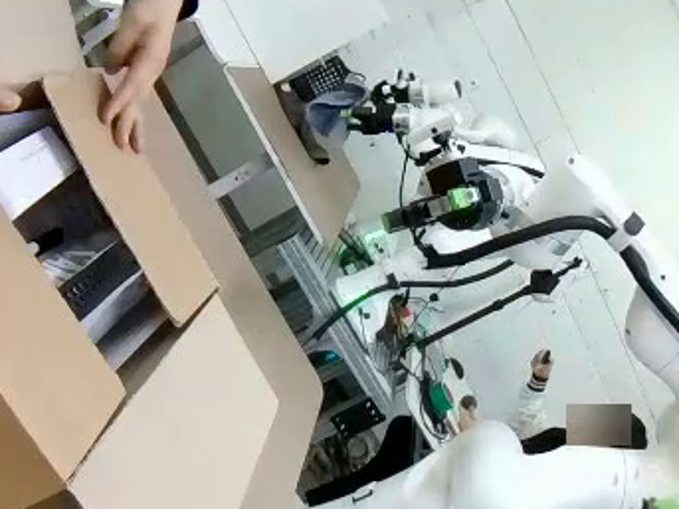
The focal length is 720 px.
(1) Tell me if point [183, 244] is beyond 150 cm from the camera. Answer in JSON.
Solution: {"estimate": false}
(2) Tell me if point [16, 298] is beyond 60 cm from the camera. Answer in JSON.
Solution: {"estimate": false}
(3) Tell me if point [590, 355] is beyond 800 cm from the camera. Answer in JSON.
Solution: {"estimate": false}
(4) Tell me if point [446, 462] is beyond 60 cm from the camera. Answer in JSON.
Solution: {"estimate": true}
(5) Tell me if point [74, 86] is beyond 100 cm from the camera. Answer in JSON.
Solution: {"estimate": false}
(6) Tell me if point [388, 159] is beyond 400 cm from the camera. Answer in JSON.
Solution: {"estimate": false}
